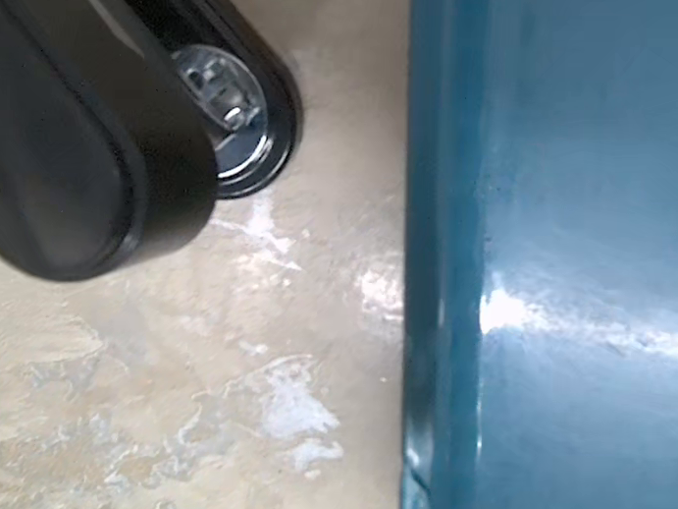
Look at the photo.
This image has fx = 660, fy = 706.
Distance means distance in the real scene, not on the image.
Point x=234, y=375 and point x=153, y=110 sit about 0.102m from each other.
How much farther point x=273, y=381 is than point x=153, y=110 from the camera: 0.088m.
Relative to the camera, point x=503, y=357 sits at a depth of 0.177m.
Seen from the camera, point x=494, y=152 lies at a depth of 0.156m.
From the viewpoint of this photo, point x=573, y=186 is 0.157m away.
